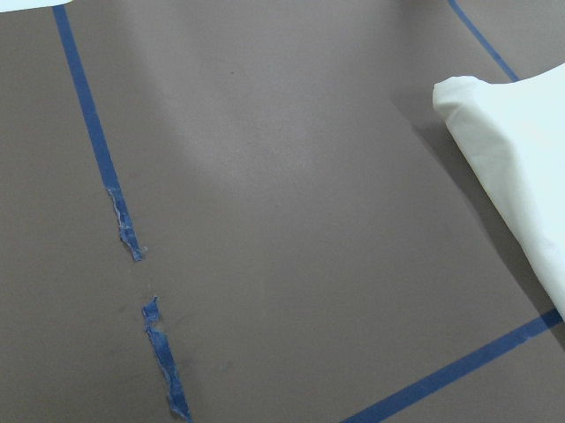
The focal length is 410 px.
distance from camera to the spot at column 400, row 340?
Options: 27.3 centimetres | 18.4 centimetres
27.3 centimetres
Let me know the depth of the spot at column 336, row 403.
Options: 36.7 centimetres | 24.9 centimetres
24.9 centimetres
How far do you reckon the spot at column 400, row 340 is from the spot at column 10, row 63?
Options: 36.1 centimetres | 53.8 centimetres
36.1 centimetres
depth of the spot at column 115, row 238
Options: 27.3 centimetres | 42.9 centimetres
27.3 centimetres
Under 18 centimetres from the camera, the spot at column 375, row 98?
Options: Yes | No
No
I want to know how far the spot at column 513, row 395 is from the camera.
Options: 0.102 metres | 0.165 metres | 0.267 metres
0.267 metres
